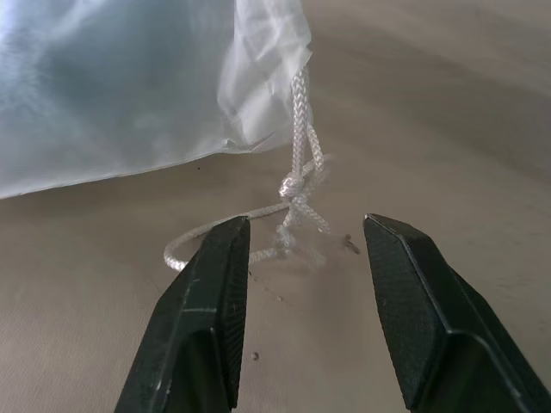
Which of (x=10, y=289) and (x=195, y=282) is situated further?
(x=10, y=289)

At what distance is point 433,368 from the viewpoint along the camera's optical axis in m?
0.063

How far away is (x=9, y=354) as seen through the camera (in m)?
0.096

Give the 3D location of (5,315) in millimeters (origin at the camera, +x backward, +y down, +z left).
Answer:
(-101, 33, 82)

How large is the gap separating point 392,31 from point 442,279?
20.9 centimetres

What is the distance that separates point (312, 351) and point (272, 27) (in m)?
0.097

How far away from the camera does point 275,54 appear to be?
10.6 cm

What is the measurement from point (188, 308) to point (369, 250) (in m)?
0.058

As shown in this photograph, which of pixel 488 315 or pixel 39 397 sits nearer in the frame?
pixel 488 315

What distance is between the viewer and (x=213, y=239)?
80 mm

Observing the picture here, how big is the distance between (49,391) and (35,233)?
0.164 feet

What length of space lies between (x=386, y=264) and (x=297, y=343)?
0.118 ft

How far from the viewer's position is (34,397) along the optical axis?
0.091 meters

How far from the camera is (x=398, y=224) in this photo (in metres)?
0.091

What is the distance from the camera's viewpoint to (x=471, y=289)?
6.6cm

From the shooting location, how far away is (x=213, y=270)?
69 mm

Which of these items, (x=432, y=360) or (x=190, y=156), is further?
(x=190, y=156)

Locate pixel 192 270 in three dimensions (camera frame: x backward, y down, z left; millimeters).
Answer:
(-71, 13, 17)

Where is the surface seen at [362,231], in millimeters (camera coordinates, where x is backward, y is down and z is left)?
(-118, 8, -30)

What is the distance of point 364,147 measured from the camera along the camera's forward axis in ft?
0.496
